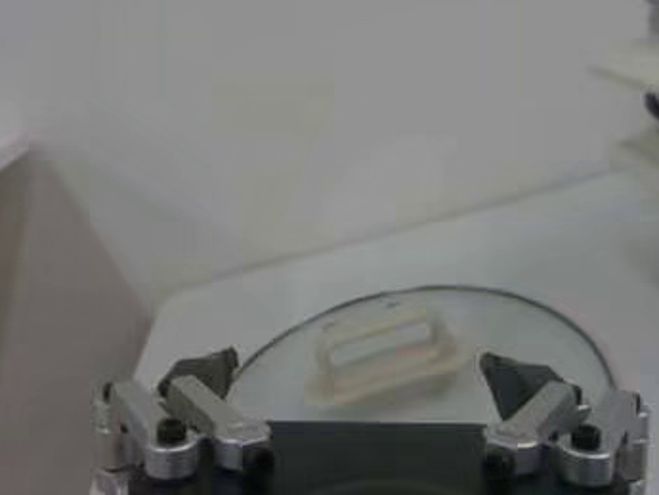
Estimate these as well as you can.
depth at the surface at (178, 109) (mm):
613
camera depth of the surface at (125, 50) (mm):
587
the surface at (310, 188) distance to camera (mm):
654
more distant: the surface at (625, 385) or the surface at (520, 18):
surface at (520, 18)
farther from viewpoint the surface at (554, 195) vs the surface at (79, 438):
surface at (79, 438)
